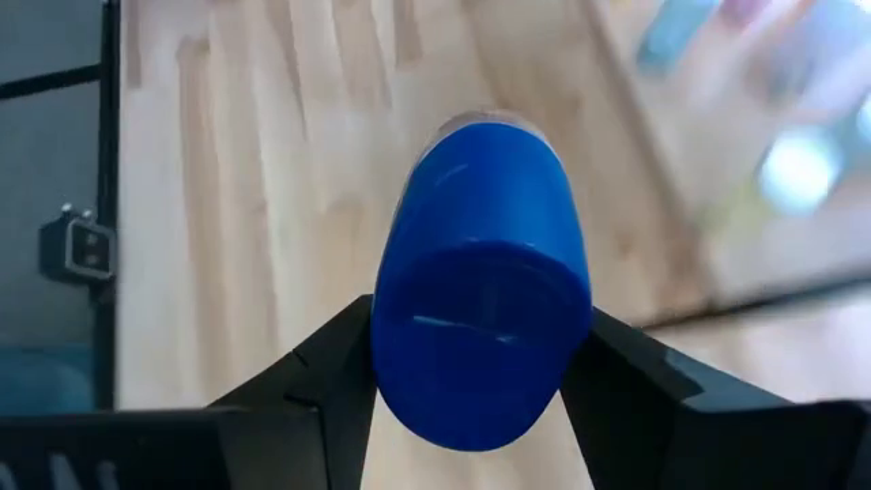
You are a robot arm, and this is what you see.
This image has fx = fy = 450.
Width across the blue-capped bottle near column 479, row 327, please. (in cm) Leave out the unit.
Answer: 4
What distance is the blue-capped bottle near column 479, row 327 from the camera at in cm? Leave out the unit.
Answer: 8
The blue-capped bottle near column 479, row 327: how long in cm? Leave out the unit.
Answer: 7
